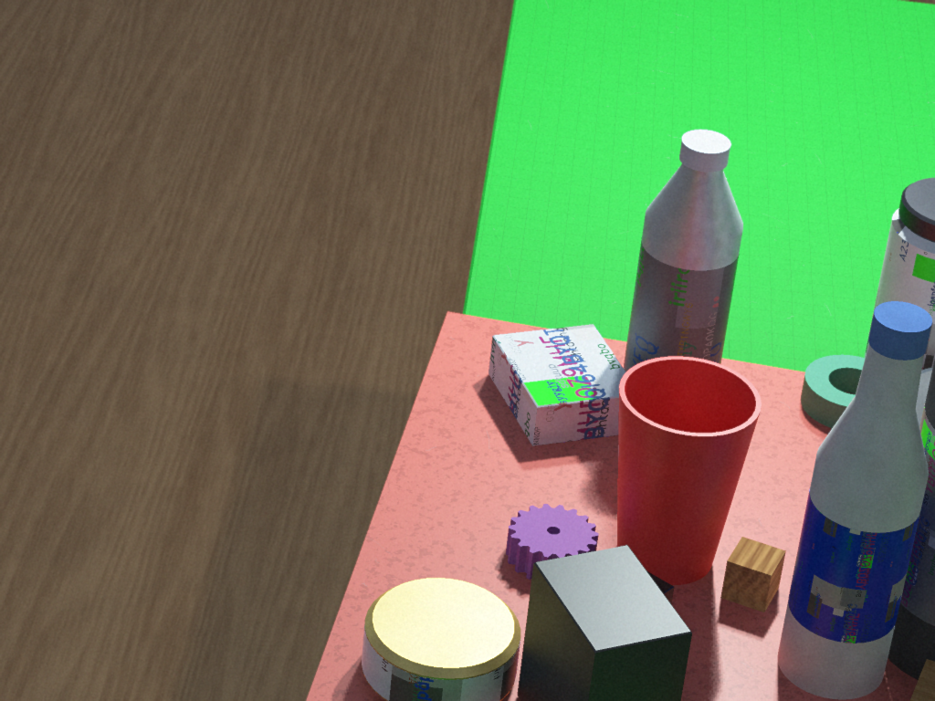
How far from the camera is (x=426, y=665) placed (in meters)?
1.373

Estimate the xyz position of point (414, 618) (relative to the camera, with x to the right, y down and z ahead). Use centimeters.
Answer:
(-2.8, 14.5, 140.5)

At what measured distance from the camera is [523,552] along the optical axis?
1.498 metres

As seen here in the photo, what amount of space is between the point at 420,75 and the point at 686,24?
1.589m

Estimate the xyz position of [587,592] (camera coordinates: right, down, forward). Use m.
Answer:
(0.062, 0.125, 1.344)

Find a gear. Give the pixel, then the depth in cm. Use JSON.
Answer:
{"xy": [548, 536], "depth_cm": 150.5}

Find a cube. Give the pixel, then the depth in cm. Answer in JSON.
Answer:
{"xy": [752, 574], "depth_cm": 148.4}

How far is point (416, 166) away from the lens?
11.457 feet

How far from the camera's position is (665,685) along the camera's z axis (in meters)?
1.338

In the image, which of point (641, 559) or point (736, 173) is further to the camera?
point (736, 173)

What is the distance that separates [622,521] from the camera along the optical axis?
150.4 cm

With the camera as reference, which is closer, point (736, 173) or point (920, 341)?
point (920, 341)

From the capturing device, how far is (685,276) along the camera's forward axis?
160.0 cm

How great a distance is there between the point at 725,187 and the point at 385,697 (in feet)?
1.323

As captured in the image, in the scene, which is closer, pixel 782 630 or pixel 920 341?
pixel 920 341

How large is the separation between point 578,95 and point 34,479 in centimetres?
102.7

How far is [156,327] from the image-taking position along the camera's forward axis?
3.102 metres

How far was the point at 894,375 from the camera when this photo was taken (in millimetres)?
1336

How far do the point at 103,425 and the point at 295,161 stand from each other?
0.674 meters
